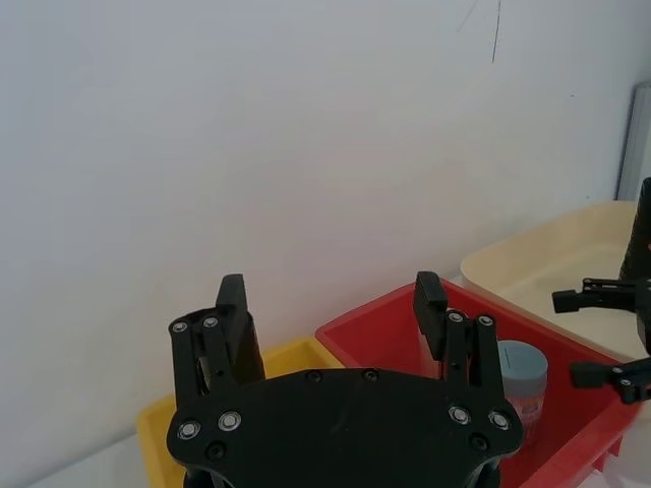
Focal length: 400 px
> camera to pixel <520, 279> distance pls
23.6 in
> Tell me how far into the scene pixel <180, 162> sits, measured from the camera.
13.8 in
> how far away is pixel <466, 73> from the camera in this shot
19.8 in
